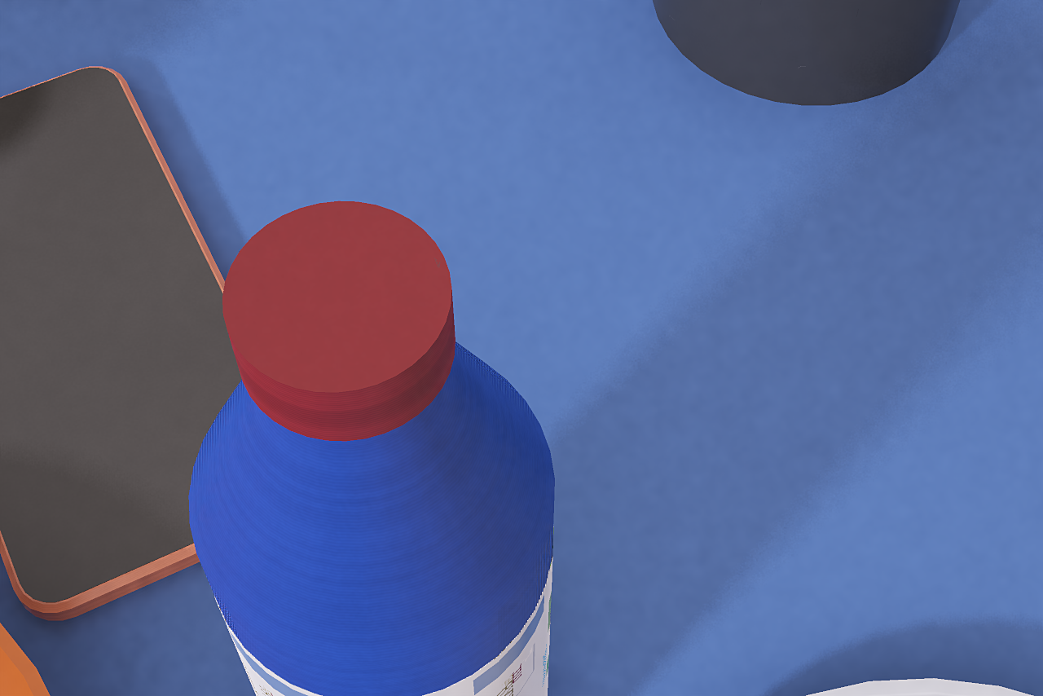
- Quick check: how far is the phone at x=99, y=348 from the bottle at x=371, y=475 in centimetres?
- 21.3cm
- Now find how far point x=19, y=359 is from point x=383, y=583. Answer in centimetres.
- 21.2cm
- Which is closer: point x=648, y=320, the bottle at x=371, y=475?
- the bottle at x=371, y=475
- Distance of point x=19, y=359 from the lens in centimetres?
- 41.2cm
- Depth to the phone at x=99, y=348, please. Answer in centimetres.
- 41.4cm
